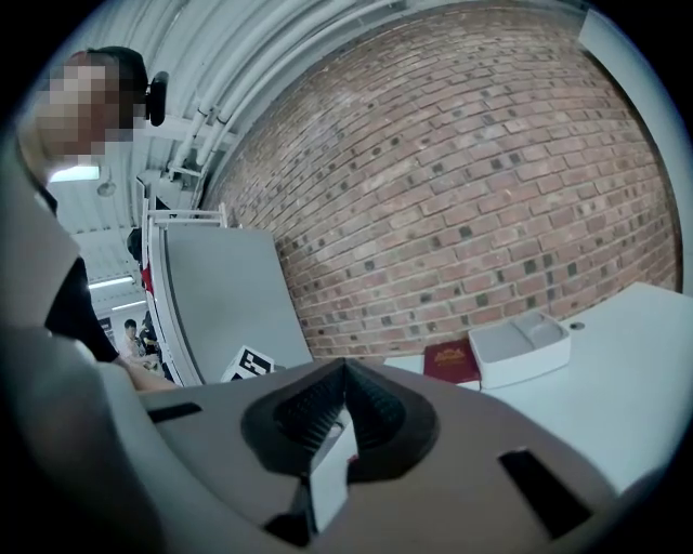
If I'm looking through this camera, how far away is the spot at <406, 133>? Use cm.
47.5 centimetres
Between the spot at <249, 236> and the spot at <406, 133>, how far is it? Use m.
0.784 metres
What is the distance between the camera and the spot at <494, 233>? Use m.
0.411 metres
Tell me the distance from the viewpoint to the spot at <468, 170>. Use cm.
41.1 centimetres
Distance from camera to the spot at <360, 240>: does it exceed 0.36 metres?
yes
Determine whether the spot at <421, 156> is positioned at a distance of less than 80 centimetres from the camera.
yes
